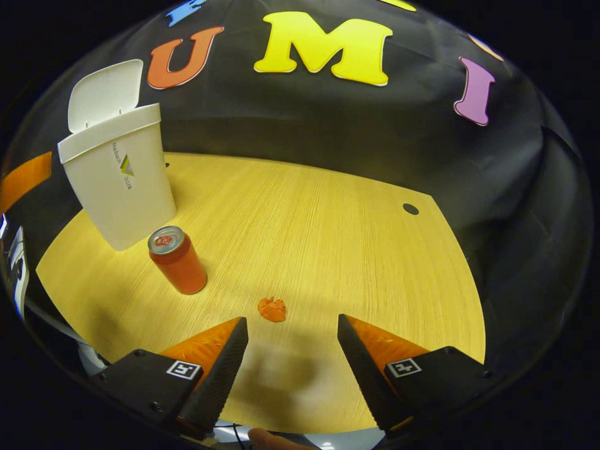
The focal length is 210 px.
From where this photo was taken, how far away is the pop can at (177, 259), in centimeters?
Looks like 20.5 cm.
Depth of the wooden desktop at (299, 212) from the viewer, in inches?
It's roughly 17.5 in from the lens.
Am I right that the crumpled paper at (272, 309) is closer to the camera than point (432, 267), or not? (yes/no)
Yes.
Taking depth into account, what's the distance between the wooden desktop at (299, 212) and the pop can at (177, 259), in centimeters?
My estimate is 29.2 cm.
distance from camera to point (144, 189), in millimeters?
About 283 mm.
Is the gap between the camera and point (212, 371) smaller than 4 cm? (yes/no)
No.
